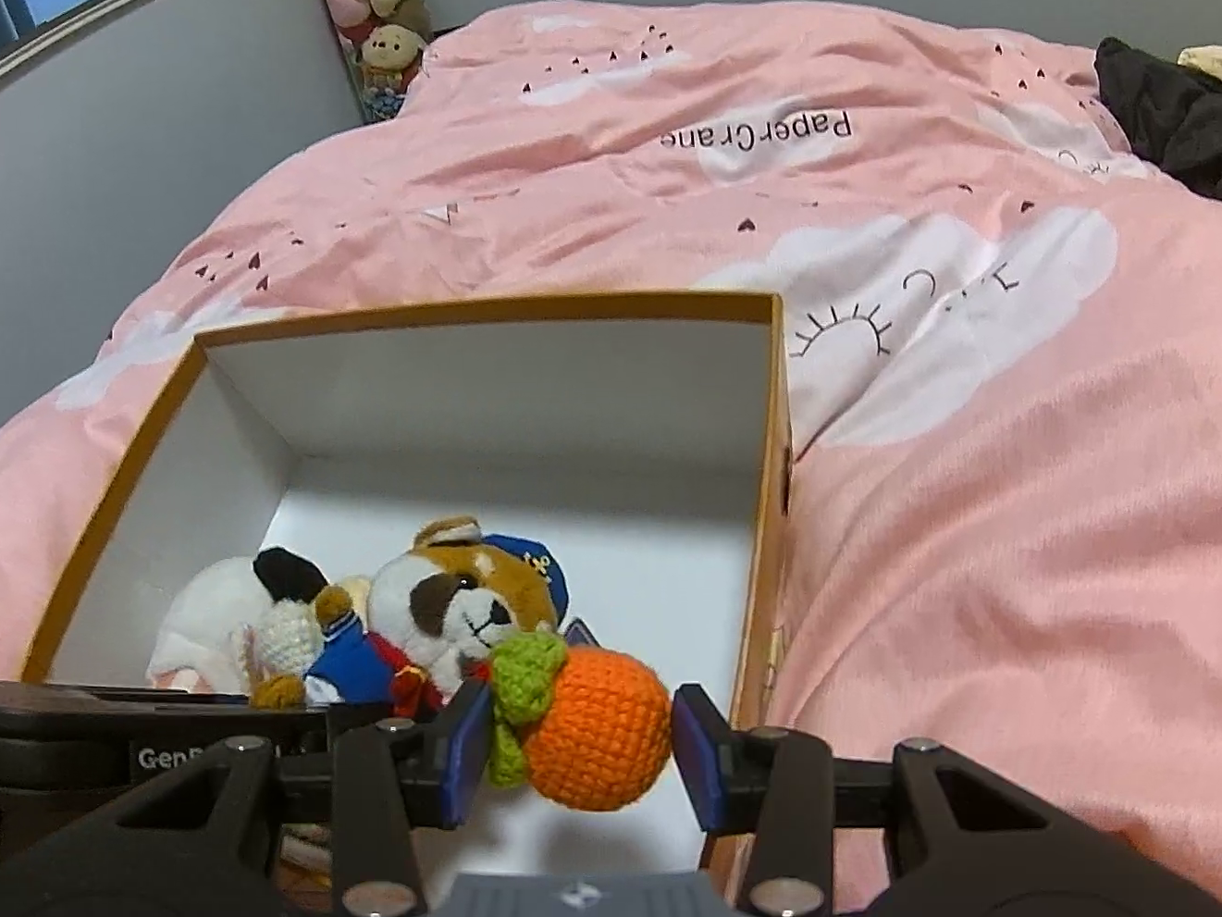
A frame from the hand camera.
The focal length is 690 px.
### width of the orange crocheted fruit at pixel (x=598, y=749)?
roughly 0.026 m

